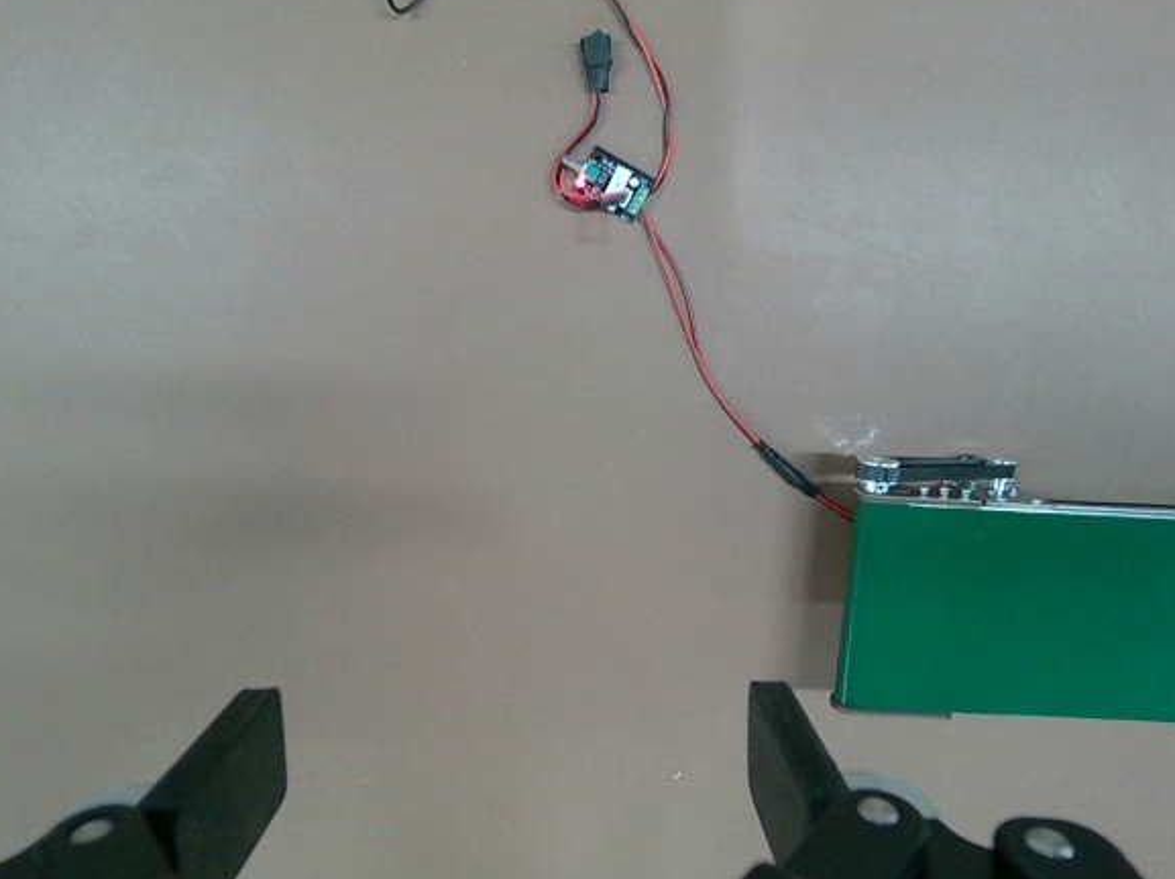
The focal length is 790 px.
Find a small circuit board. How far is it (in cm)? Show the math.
Location: (607, 178)
Endpoints: (583, 167), (645, 203)
Span in the image = √((645 − 583)² + (203 − 167)²) = 72 px
Physical span ≈ 5.0 cm
Distance = focal length × physical span ÷ span in the image = 790 × 5.0 ÷ 72 = 54.9 cm
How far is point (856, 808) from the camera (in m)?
0.107
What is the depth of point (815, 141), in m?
0.556
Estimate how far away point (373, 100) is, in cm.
54.9
